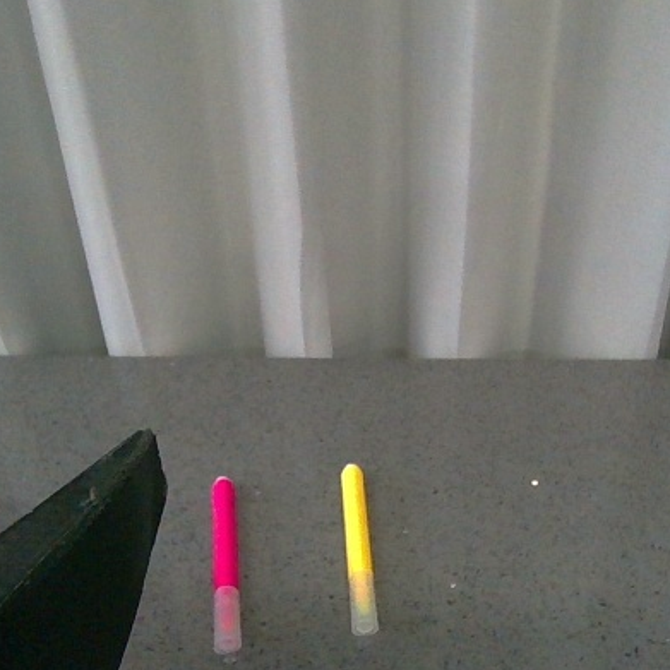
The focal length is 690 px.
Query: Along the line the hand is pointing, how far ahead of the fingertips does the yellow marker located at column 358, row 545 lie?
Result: 228 millimeters more.
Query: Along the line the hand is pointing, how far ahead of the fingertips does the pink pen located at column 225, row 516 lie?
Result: 253 millimeters more.
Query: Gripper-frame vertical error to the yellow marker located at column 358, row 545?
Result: Go 290 millimeters down.
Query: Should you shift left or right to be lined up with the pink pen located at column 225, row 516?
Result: For the pink pen located at column 225, row 516, it's left.
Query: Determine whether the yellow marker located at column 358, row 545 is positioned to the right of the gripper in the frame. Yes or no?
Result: No.
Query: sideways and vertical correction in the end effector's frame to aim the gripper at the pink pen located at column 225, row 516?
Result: It's 112 millimeters left and 290 millimeters down.
